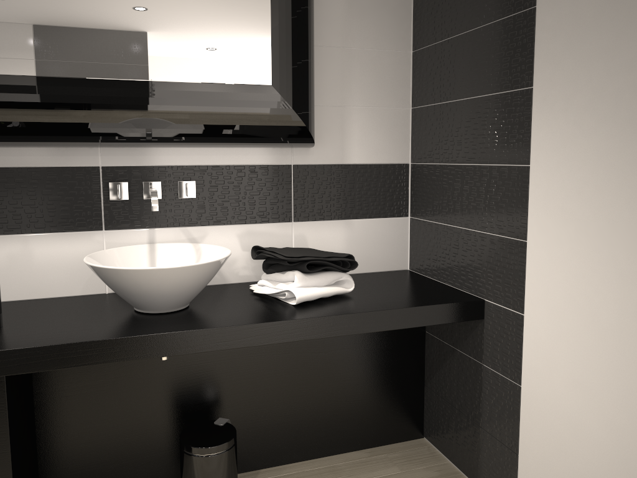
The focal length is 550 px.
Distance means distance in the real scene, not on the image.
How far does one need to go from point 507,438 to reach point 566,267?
2.58 feet

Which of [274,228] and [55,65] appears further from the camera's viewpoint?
[274,228]

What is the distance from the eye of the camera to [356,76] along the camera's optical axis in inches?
106

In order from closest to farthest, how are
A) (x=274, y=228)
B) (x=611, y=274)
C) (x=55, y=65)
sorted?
(x=611, y=274) → (x=55, y=65) → (x=274, y=228)

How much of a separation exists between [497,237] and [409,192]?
75 centimetres

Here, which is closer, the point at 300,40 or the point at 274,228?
the point at 300,40

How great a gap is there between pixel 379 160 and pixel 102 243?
1372 millimetres

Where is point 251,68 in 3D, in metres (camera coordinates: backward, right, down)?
(-2.27, -0.28, -0.63)

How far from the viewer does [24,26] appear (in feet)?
6.53

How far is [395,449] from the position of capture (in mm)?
2735

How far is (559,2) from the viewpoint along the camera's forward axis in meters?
1.85

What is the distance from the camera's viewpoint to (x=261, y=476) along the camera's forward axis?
2505mm

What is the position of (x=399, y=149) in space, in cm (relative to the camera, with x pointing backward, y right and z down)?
(-282, 41, -36)

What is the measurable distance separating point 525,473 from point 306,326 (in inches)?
40.0

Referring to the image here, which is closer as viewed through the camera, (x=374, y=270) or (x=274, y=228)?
(x=274, y=228)

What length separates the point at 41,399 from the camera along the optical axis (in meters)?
2.21

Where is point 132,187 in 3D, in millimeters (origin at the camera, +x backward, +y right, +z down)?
(-2417, -814, -146)

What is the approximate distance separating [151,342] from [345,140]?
4.49ft

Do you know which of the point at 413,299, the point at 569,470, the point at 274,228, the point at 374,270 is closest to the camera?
the point at 569,470

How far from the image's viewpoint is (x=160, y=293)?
2.01 meters

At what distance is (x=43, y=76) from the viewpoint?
203 centimetres

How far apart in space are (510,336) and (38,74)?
6.68 feet

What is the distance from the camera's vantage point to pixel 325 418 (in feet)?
8.67
